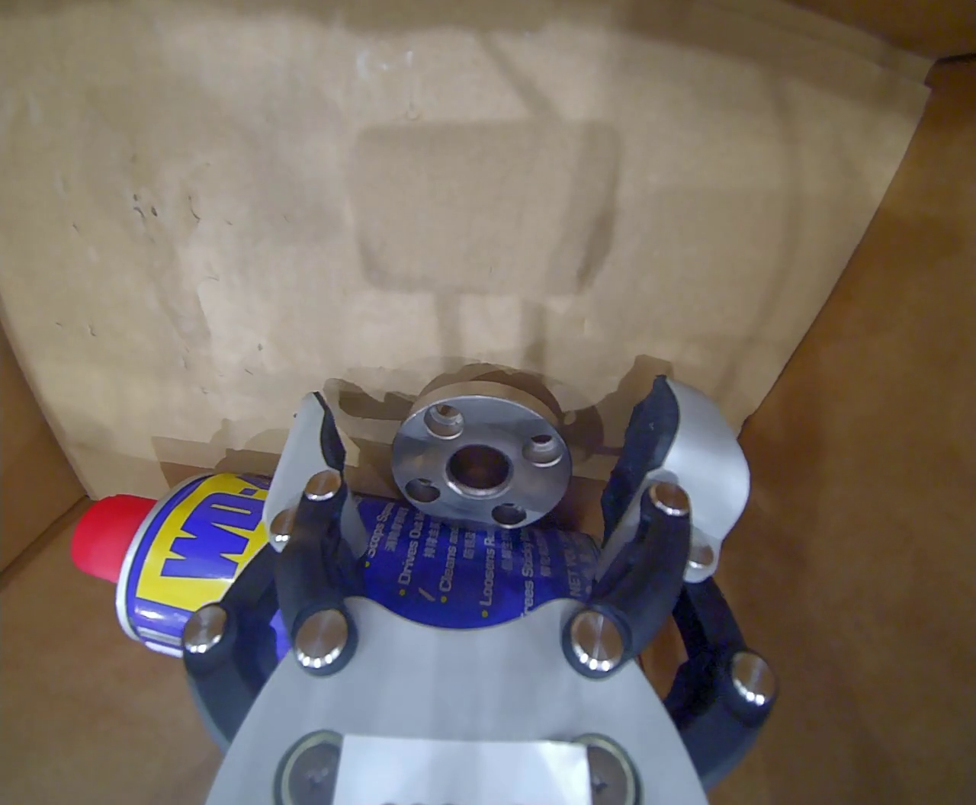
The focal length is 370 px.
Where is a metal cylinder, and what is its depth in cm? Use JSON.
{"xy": [479, 451], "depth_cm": 11.6}
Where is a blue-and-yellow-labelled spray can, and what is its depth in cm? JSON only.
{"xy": [174, 554], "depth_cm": 10.8}
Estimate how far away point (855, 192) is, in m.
0.083
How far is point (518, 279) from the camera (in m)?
0.103
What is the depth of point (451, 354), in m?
0.117
